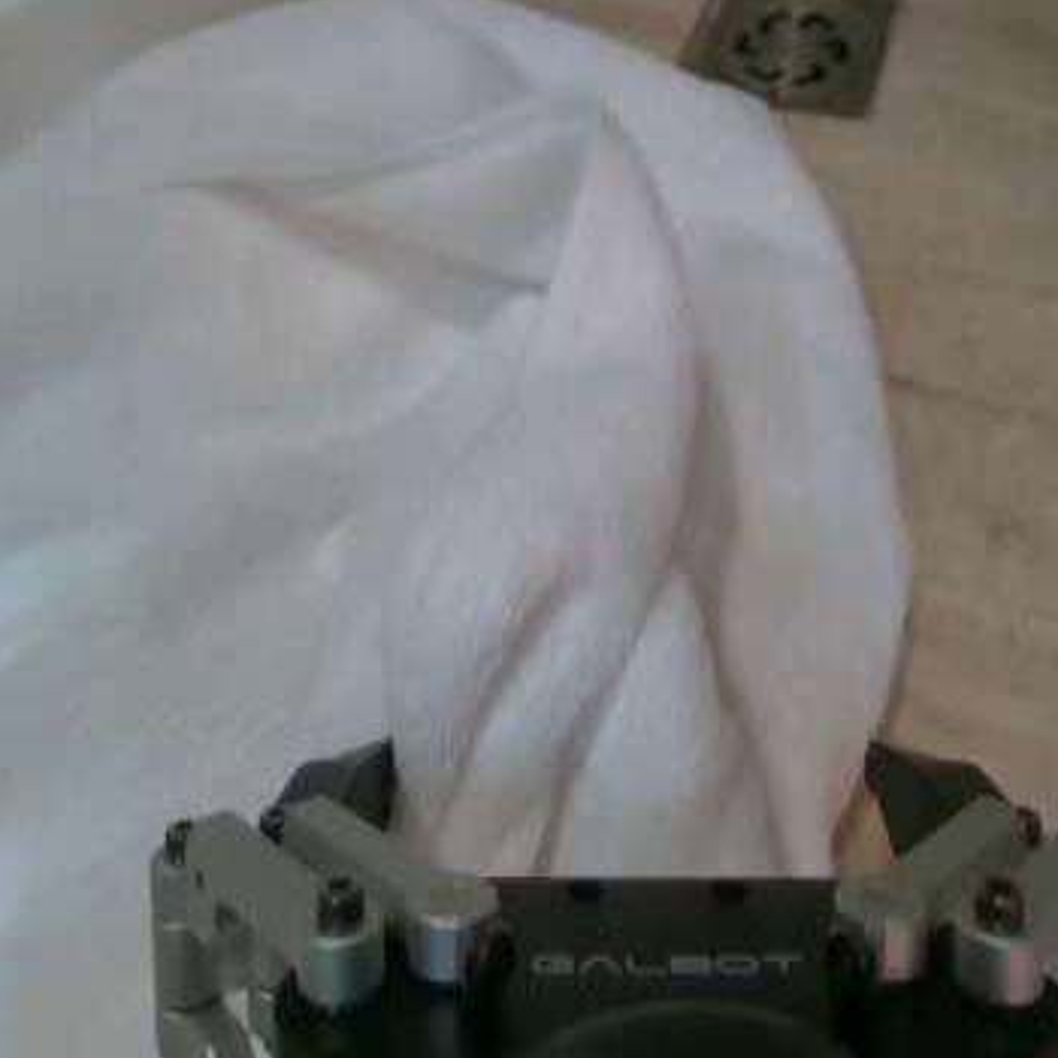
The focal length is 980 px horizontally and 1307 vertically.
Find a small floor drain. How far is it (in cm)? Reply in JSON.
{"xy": [799, 37], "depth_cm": 51.0}
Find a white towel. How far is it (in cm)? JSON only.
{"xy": [397, 376], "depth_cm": 33.3}
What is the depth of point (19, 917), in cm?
22.7
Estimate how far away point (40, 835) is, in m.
0.239
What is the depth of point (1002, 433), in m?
0.358
